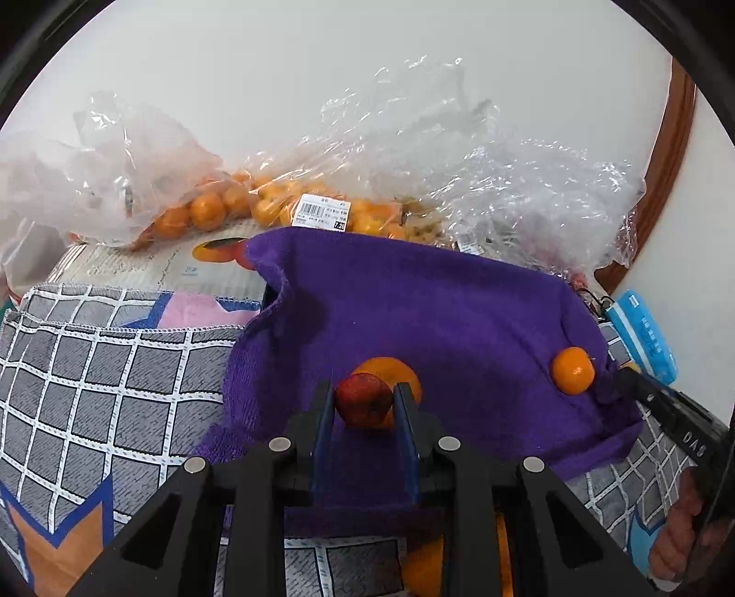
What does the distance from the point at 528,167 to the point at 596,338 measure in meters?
0.20

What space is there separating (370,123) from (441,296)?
0.19 metres

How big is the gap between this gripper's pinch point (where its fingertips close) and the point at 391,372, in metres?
0.02

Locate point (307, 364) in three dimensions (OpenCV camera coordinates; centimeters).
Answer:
(-3.5, 2.9, 17.3)

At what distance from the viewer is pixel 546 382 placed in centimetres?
20.8

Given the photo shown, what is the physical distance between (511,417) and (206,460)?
194 mm

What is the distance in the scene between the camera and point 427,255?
9.63 inches

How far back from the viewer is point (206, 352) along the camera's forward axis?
0.527ft

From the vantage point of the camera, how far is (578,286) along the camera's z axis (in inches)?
12.66

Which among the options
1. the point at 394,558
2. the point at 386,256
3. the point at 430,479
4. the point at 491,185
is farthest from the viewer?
the point at 491,185

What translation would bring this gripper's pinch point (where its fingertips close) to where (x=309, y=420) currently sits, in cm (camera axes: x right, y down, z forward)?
(-1.7, -0.1, -4.2)

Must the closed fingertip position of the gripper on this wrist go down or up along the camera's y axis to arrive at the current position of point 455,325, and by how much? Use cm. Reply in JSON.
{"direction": "up", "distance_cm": 2.9}

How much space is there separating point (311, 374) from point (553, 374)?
20.1cm

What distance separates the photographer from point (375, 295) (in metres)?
0.23

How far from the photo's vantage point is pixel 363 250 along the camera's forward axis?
0.23 metres

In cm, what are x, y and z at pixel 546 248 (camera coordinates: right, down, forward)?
(22.0, -8.4, 28.0)

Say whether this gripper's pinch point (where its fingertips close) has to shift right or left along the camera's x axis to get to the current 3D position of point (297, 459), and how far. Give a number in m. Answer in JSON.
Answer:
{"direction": "left", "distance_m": 0.018}

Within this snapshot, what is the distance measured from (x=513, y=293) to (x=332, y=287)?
7.52 inches

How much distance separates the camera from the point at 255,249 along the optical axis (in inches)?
7.55

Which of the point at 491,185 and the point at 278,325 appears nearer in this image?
the point at 278,325

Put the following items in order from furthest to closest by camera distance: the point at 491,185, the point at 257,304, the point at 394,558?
1. the point at 491,185
2. the point at 257,304
3. the point at 394,558

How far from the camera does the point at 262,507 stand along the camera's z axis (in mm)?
51

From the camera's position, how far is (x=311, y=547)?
0.335ft

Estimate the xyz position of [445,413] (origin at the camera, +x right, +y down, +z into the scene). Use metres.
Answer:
(0.054, 0.061, 0.171)

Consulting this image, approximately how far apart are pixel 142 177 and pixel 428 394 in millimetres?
247

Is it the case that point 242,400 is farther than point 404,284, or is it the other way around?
point 404,284

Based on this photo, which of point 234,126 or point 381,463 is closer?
point 381,463
